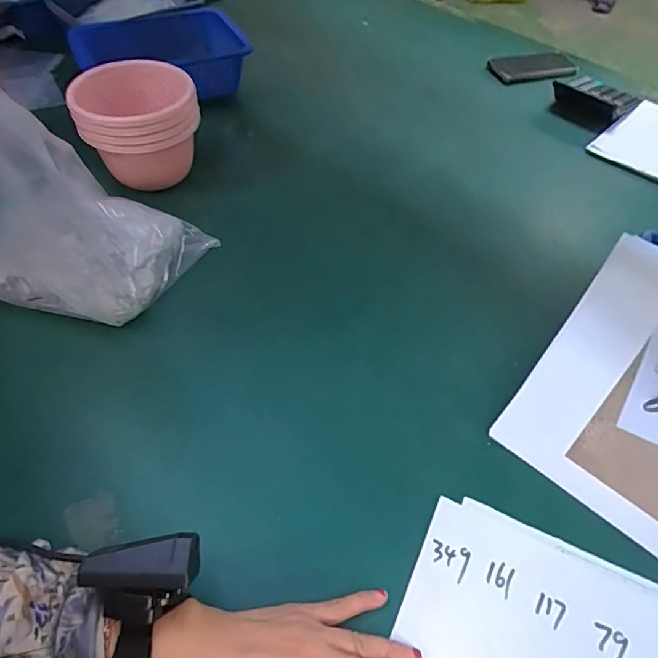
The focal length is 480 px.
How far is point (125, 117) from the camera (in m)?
0.552
